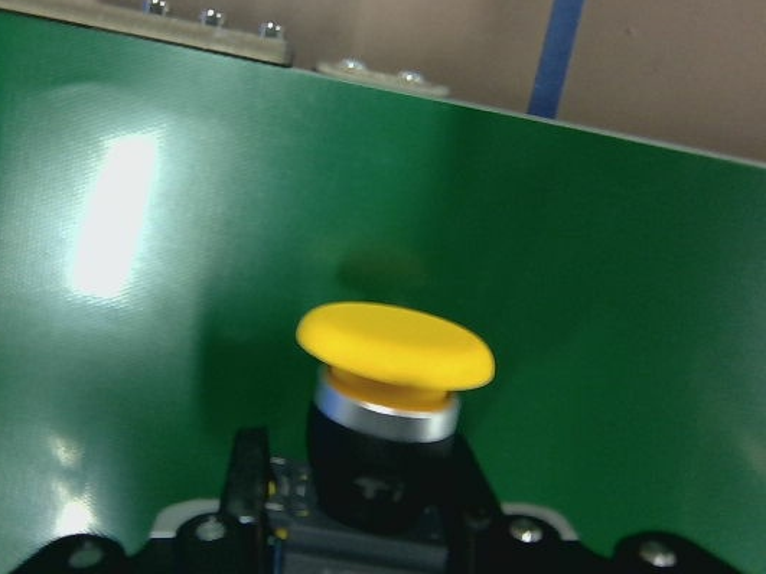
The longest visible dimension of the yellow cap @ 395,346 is 4.2 centimeters.
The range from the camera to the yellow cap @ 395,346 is 13.8 centimeters.
